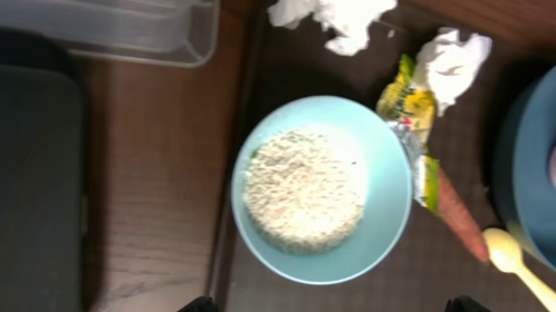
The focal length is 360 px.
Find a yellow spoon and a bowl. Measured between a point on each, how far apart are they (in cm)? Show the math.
Yellow spoon: at (505, 250), depth ≈ 32.7 cm
Bowl: at (329, 114), depth ≈ 24.2 cm
Difference across the image ≈ 19.0 cm
Depth difference = 32.7 − 24.2 = 8.5 cm
Distance = √(difference across the image² + depth difference²) = √(19.0² + 8.5²) = 20.8 cm
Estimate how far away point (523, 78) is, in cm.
34.3
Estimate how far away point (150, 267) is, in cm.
23.9
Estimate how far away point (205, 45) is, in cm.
24.5
